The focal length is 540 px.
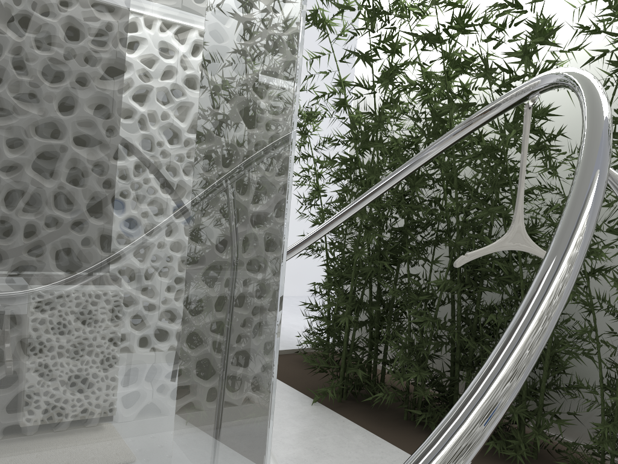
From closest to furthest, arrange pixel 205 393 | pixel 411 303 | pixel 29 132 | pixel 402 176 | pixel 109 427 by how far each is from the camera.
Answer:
1. pixel 29 132
2. pixel 109 427
3. pixel 205 393
4. pixel 402 176
5. pixel 411 303

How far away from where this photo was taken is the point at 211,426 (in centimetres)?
156

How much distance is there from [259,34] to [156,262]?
72cm

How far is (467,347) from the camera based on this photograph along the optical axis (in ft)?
12.5

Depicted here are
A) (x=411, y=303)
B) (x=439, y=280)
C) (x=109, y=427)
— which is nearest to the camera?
(x=109, y=427)

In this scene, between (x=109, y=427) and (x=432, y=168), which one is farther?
(x=432, y=168)

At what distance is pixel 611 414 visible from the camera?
319 centimetres

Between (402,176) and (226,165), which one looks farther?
(402,176)

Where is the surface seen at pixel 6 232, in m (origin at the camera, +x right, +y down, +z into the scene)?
(-0.70, 0.00, 1.24)

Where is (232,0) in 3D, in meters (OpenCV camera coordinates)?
(-0.22, -0.66, 1.52)

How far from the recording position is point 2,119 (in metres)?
1.22

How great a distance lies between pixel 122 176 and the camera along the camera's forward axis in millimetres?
1377

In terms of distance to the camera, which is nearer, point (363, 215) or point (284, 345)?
point (363, 215)

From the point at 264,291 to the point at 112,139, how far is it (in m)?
0.62

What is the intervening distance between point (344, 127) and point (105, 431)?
946 cm

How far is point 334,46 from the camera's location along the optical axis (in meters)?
10.2

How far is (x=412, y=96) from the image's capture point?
212 inches

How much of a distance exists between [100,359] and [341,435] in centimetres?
260

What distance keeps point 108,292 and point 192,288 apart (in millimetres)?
227

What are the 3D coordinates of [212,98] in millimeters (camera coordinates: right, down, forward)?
(-272, -373, 1501)

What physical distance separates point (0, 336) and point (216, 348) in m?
0.55

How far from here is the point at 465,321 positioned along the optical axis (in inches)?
165

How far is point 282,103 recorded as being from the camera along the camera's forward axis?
163 cm
